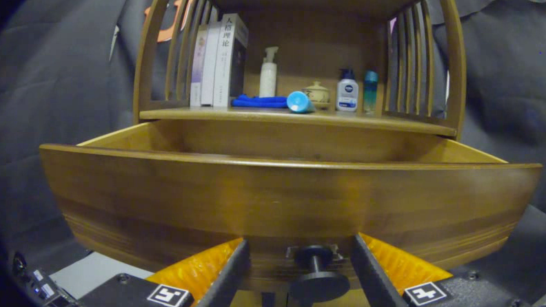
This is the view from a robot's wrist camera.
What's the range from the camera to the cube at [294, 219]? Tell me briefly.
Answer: I don't see the cube anywhere in the frame.
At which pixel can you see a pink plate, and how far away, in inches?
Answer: I don't see a pink plate.
distance camera the white book at [229, 62]
Answer in a sentence.
Answer: The estimated depth of the white book at [229, 62] from the camera is 18.3 in.
Point to a square black-and-white marker, then give the depth in inches.
Answer: [167, 297], 2.5 in
Between the small white bottle at [347, 93] and the spot at [374, 1], how far is it? Answer in a sentence.
Answer: A string stretched from the spot at [374, 1] to the small white bottle at [347, 93] would measure 13.3 in.
